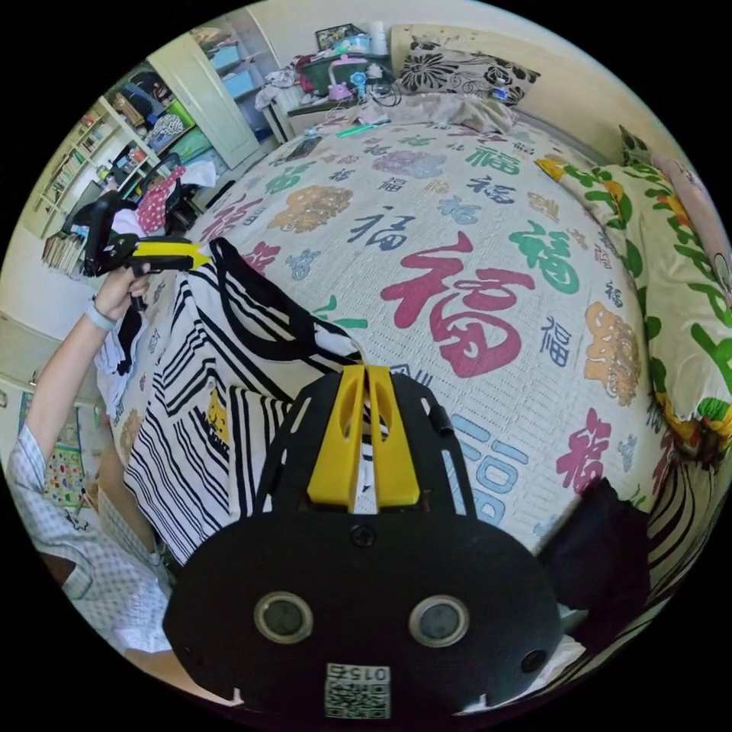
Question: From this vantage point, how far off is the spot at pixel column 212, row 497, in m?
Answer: about 0.247 m

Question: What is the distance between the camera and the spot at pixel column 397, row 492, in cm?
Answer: about 6.0 cm

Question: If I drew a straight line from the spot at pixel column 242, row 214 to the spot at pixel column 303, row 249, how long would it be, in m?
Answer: about 0.301 m

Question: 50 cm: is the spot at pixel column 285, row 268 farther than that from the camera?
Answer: no

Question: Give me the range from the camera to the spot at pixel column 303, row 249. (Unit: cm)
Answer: about 31.8 cm

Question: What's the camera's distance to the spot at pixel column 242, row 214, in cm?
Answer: about 40.8 cm

